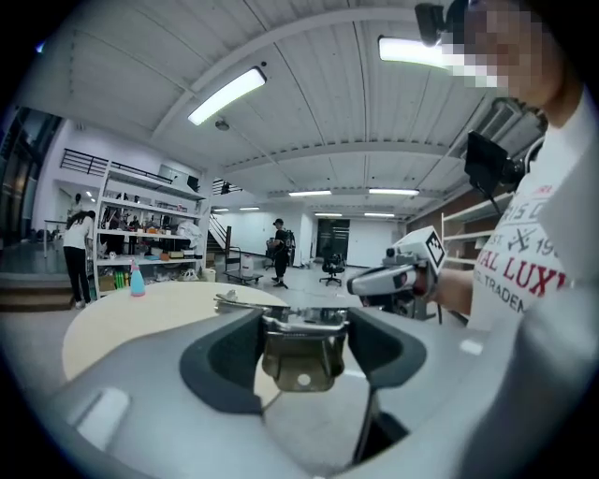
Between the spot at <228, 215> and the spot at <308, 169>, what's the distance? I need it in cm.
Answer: 403.2 centimeters
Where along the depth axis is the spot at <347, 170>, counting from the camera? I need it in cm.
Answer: 293.2 centimeters
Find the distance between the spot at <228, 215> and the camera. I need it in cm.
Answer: 548.1 centimeters
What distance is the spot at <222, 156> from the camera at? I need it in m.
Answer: 2.597 meters
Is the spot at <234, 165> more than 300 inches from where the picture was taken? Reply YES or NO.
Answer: NO
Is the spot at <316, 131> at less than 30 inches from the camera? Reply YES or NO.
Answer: NO
